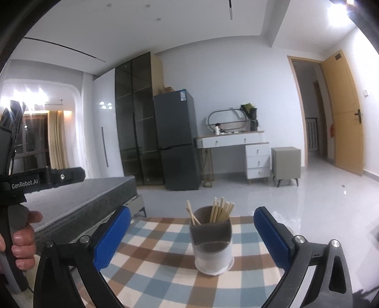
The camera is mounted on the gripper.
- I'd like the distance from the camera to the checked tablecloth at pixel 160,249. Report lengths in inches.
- 17.8 in
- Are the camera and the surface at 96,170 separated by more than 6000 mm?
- No
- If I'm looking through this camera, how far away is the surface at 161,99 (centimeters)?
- 198.1 cm
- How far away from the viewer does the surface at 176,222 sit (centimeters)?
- 63.6 cm
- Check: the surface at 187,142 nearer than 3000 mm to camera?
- Yes
